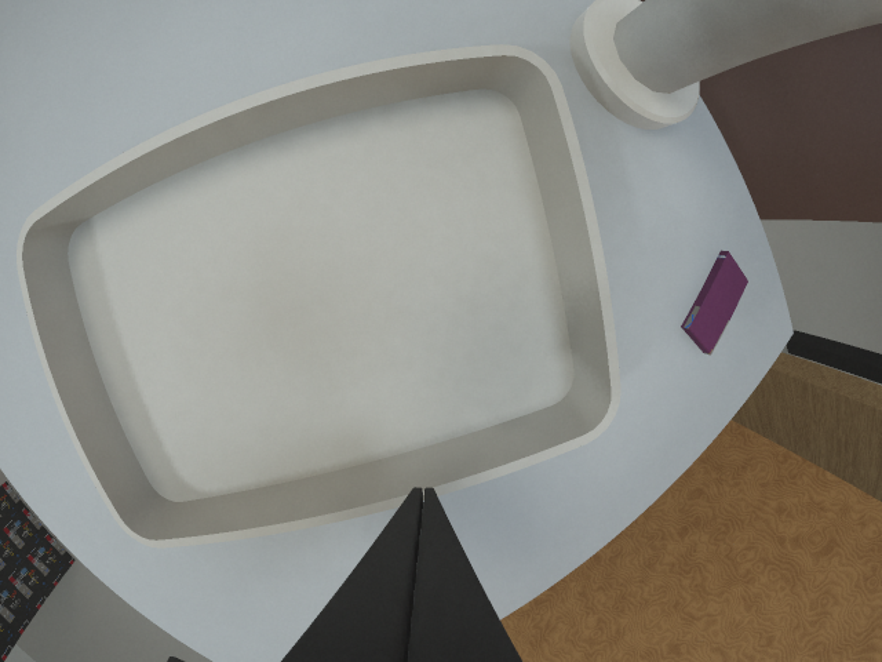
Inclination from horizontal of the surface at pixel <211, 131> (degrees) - 89 degrees
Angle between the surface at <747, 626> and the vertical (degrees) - 0 degrees
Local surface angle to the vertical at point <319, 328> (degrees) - 90 degrees
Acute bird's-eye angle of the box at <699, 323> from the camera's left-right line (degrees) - 55 degrees
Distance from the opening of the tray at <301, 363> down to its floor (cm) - 3.9 cm
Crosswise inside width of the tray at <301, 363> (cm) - 17.4 cm
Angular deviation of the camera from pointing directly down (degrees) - 15 degrees
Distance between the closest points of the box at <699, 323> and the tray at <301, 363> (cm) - 8.2 cm
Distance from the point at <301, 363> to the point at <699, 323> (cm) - 24.0 cm
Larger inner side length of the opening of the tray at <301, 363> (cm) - 26.4 cm
